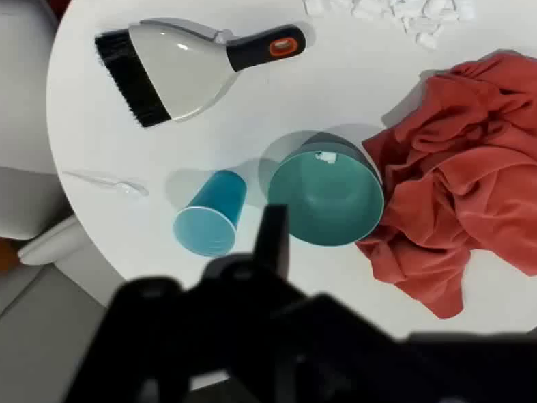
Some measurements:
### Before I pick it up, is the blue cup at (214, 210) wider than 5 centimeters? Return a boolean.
True

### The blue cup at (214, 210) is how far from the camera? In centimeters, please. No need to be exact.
70

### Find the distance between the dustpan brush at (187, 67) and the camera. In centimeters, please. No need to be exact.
67

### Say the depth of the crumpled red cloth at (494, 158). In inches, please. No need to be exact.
25

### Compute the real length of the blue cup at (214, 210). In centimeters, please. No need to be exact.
13

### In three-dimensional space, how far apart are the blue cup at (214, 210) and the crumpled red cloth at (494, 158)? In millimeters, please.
380

